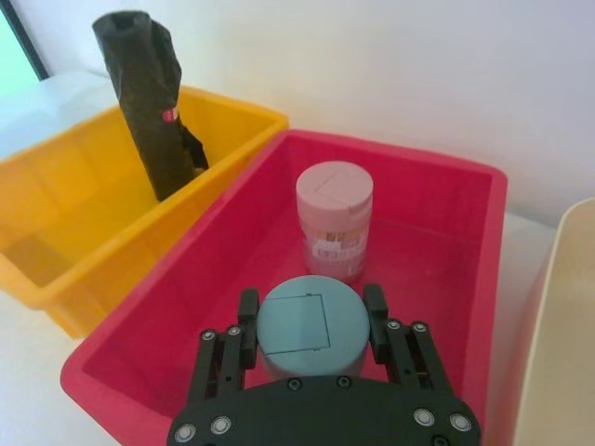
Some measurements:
Q: For the log: distance between the blue-lidded jar seen at column 307, row 327 and the spot at pixel column 26, row 46? Reply in plain English.
A: Around 85.9 cm, point to point.
Q: Report the depth value at the blue-lidded jar seen at column 307, row 327. Reply in plain English.
A: It's roughly 15.4 cm from the lens.
Q: Which is further off, the pale jar seen at column 335, row 221 or the red bin seen at column 446, row 199? Reply in plain English.
A: It's the red bin.
Q: Work out whether the spot at pixel column 553, row 364 or the spot at pixel column 26, row 46 is the more distant one. Reply in plain English.
A: The spot at pixel column 26, row 46, I'd say.
Q: Along the viewing direction, how far away is the spot at pixel column 522, row 369? Reply in plain English.
A: Roughly 16.0 cm from the viewpoint.
Q: So how far away from us is the spot at pixel column 411, row 22 in this picture? Reply in plain English.
A: Approximately 28.6 cm.
